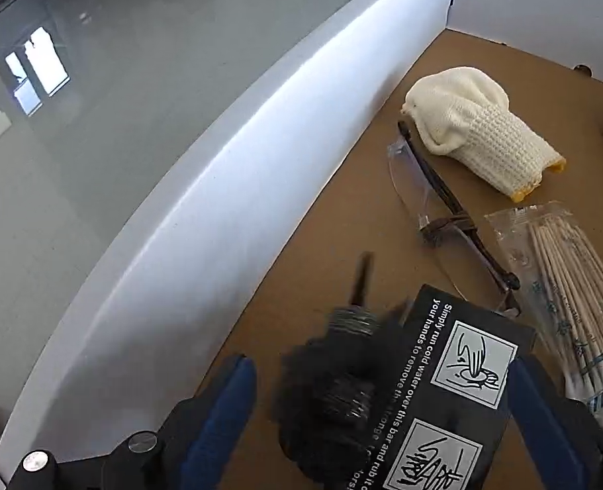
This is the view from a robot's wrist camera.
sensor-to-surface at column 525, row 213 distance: 20 cm
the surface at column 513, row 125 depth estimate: 20 cm
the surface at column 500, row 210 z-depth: 20 cm
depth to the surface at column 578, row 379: 14 cm
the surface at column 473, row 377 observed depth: 13 cm
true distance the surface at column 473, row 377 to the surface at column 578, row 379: 6 cm
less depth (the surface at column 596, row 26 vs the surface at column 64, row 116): the surface at column 596, row 26
